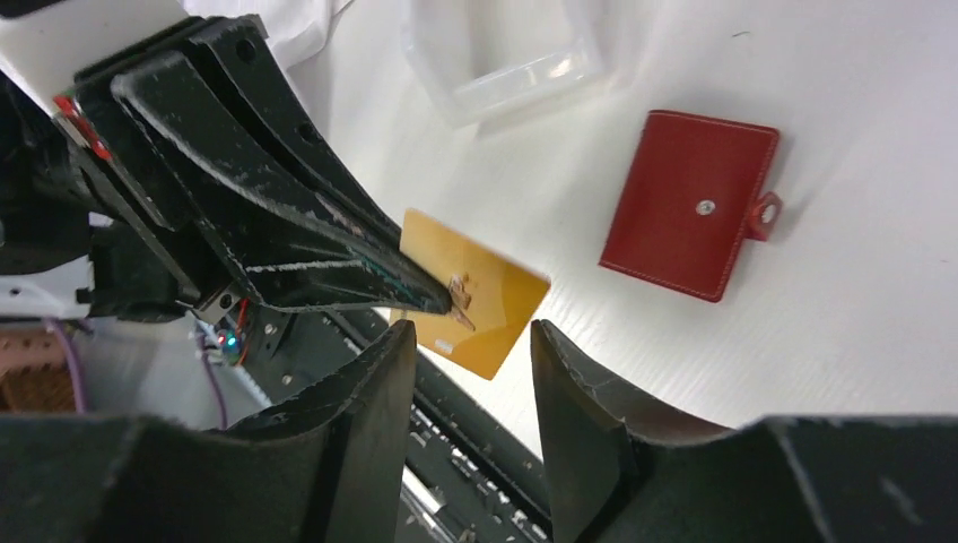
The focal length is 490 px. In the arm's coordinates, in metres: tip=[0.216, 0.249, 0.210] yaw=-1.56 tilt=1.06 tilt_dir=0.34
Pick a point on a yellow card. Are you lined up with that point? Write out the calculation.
Yellow card: at (497, 291)
Going straight down, the gripper lands at: (516, 325)
Offset right in the image ~ -0.003 m
Offset up in the image ~ 0.012 m
Image right, in the arm's axes = (cos(yaw), sin(yaw)) = (cos(-1.56), sin(-1.56)) = (0.011, -1.000)
Image up, in the arm's axes = (-sin(yaw), cos(yaw)) = (1.000, 0.011)
Move = offset right * image right + offset up * image up = -0.003 * (0.011, -1.000) + 0.012 * (1.000, 0.011) = (0.012, 0.003) m
Goal = tip + move = (0.216, 0.249) + (0.012, 0.003) = (0.228, 0.252) m
Length of the move = sqrt(0.012**2 + 0.003**2) = 0.012 m
Lined up (within 0.02 m)? 0.012 < 0.02, so yes
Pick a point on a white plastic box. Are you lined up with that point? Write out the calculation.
White plastic box: at (501, 53)
Going straight down, the gripper lands at: (516, 325)
Offset right in the image ~ -0.090 m
Offset up in the image ~ 0.207 m
Image right, in the arm's axes = (cos(yaw), sin(yaw)) = (cos(-1.56), sin(-1.56)) = (0.011, -1.000)
Image up, in the arm's axes = (-sin(yaw), cos(yaw)) = (1.000, 0.011)
Move = offset right * image right + offset up * image up = -0.090 * (0.011, -1.000) + 0.207 * (1.000, 0.011) = (0.206, 0.092) m
Goal = tip + move = (0.216, 0.249) + (0.206, 0.092) = (0.422, 0.341) m
Length of the move = sqrt(0.206**2 + 0.092**2) = 0.226 m
Lined up (within 0.02 m)? 0.226 >= 0.02, so no
